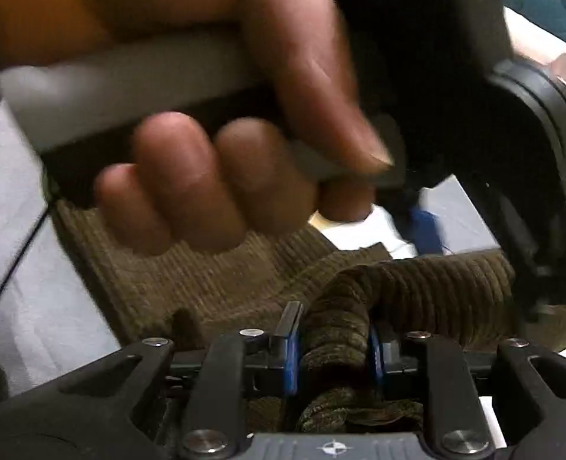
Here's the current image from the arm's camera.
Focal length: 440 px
The real-world distance between the point at column 247, row 137 and the point at column 288, row 0 is approximately 3.6 cm.
Looking through the camera, the point at column 242, row 200 is about 11.8 cm away.
The point at column 490, row 374 sits 8.5 cm from the camera.
Out of the point at column 103, row 99 and the point at column 219, row 406, closest to the camera is the point at column 219, row 406.
